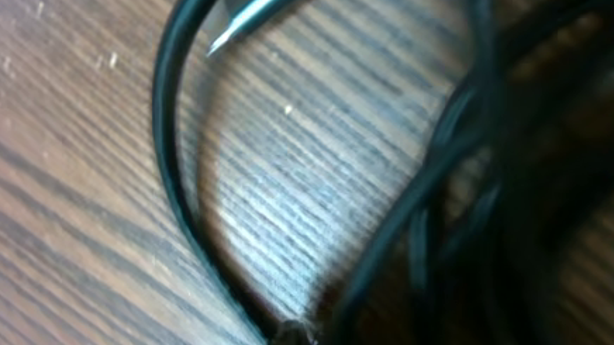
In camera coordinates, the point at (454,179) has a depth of 8 cm.
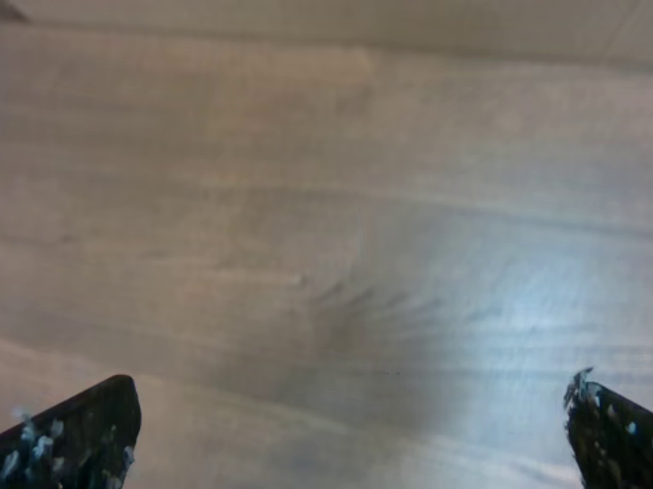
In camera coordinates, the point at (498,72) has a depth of 44 cm.
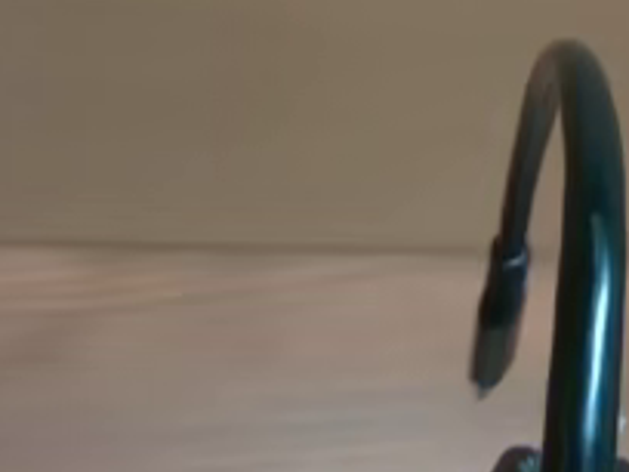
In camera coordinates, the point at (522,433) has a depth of 65 cm.
